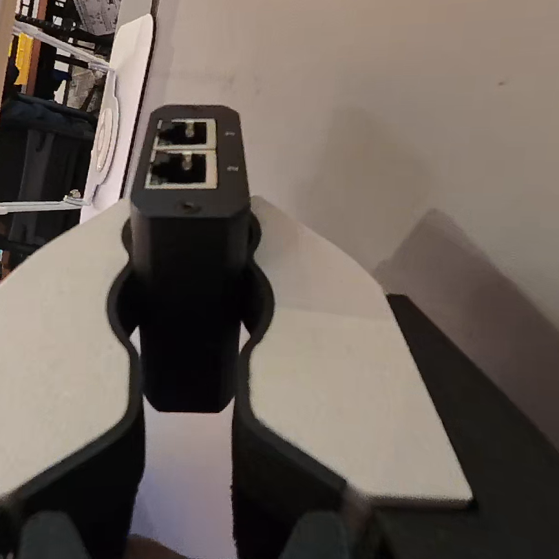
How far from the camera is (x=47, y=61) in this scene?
1.957m

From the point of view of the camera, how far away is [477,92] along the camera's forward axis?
0.132 meters

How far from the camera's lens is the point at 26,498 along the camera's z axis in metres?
0.060

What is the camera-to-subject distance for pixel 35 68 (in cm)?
184.9

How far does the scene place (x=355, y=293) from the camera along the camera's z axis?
0.098 m

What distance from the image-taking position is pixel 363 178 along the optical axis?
163mm

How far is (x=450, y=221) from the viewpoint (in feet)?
0.443
